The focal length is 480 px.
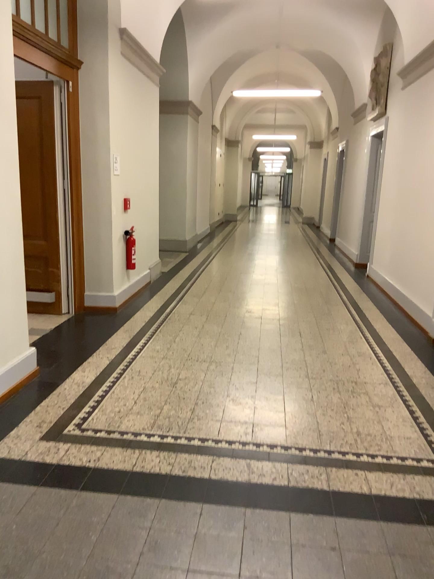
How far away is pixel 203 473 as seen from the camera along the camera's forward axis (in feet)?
8.13

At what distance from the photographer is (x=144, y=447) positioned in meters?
2.69

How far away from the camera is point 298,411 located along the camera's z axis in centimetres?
318

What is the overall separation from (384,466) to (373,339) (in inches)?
87.7

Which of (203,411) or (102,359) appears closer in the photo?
(203,411)

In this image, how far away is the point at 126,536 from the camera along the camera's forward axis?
6.62ft

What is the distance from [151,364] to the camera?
154 inches

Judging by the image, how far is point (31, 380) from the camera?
3531 mm

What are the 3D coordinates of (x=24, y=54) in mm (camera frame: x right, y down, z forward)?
(-1552, -1856, 3900)

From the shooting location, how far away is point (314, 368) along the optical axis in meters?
3.93

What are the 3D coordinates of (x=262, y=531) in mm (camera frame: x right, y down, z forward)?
(200, 1075, 2080)

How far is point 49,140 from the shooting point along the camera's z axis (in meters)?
4.96

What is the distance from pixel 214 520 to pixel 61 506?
2.31ft

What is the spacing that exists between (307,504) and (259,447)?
52 cm

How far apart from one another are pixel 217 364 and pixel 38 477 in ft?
5.96

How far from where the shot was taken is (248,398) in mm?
3354

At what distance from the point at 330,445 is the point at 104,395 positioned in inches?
60.6

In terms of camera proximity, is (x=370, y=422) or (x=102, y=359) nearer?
(x=370, y=422)

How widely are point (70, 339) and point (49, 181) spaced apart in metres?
1.71

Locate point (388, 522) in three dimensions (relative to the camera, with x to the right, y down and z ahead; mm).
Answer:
(776, 1074, 2158)
